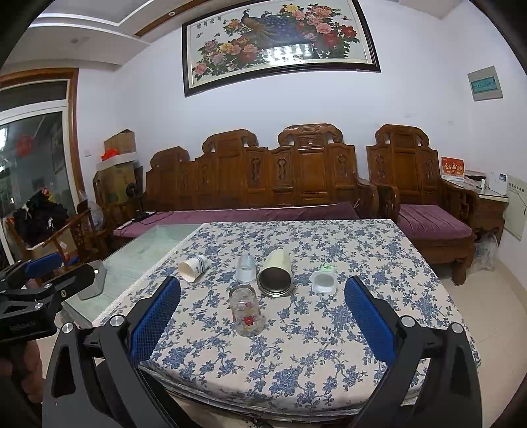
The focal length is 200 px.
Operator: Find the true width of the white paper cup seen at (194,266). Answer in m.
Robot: 0.064 m
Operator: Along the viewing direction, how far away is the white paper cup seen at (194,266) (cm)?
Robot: 59.1 cm
